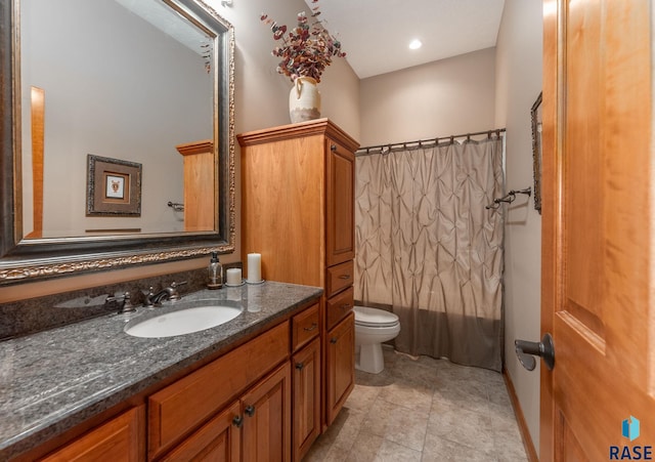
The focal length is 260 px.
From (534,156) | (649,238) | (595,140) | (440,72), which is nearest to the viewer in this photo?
(649,238)

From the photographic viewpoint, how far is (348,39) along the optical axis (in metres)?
2.48

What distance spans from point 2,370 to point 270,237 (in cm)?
106

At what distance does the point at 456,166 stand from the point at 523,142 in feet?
2.31

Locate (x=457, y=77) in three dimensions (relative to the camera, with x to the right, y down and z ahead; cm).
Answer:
(135, -159, 273)

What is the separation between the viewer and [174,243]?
48.6 inches

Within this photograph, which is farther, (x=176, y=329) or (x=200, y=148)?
(x=200, y=148)

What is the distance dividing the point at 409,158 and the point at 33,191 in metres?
2.44

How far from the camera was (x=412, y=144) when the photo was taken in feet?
8.96

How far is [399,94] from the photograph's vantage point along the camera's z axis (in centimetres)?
296

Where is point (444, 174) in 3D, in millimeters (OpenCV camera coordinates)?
(1049, -504, 2361)

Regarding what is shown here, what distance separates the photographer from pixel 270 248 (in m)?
1.54

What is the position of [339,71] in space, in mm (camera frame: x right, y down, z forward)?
(119, -1621, 2678)

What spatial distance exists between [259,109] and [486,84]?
232 centimetres

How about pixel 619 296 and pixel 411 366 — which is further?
pixel 411 366

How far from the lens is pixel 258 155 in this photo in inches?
61.2

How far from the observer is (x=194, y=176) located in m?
1.35

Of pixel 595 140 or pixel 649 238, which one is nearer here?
pixel 649 238

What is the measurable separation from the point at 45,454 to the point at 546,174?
1177 millimetres

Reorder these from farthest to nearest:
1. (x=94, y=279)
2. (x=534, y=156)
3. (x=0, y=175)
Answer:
(x=534, y=156), (x=94, y=279), (x=0, y=175)

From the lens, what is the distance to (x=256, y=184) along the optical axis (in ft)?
5.15

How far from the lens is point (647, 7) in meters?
0.34

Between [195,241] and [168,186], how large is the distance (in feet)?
0.95
